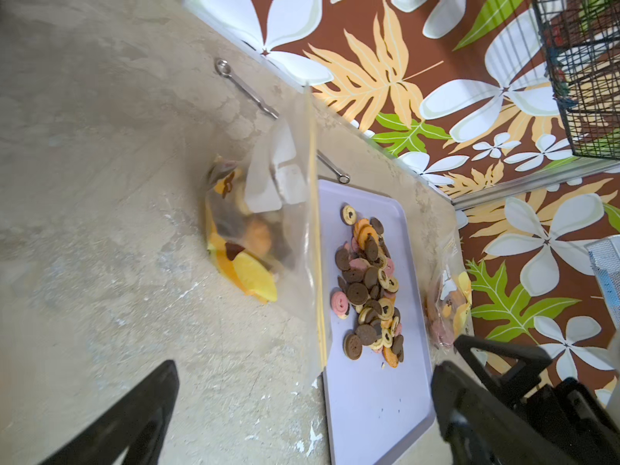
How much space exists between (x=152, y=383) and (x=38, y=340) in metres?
0.168

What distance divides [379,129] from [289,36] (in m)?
0.260

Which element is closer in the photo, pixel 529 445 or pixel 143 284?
pixel 529 445

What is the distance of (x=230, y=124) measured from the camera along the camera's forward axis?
31.4cm

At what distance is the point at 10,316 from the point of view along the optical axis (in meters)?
0.169

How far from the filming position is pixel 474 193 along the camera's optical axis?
0.807 m

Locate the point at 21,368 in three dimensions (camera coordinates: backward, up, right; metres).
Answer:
(-0.168, -0.083, -0.188)

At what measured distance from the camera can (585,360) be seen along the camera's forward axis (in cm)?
58.6

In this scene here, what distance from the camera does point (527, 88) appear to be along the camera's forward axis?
1.496ft

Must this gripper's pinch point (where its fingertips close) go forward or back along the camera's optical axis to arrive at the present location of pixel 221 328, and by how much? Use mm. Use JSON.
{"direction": "forward", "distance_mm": 163}

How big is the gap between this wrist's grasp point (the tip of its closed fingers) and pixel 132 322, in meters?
0.186

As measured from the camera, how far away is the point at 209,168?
0.932ft

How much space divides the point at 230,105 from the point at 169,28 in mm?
94

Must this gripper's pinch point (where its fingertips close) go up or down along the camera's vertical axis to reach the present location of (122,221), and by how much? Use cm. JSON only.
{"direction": "up", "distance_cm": 5.8}

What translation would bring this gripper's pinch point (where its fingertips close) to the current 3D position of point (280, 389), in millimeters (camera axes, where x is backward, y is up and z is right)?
(-194, -113, -32)

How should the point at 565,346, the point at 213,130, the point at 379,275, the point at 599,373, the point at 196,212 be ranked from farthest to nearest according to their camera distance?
1. the point at 565,346
2. the point at 599,373
3. the point at 379,275
4. the point at 213,130
5. the point at 196,212

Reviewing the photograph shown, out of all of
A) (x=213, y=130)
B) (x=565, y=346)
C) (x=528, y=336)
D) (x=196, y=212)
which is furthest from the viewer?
(x=528, y=336)

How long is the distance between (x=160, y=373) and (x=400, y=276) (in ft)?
1.549

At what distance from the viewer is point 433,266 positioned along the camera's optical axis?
61.6cm

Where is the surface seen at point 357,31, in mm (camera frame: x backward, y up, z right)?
(-372, 271, 68)

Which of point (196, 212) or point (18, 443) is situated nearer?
point (18, 443)

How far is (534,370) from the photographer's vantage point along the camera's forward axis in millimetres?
246

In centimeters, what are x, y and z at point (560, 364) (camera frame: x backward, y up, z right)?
(-61.3, -28.6, 58.1)

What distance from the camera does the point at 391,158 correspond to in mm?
627

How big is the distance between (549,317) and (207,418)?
2.601 ft

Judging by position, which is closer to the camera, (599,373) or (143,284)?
(143,284)

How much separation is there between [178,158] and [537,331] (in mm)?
856
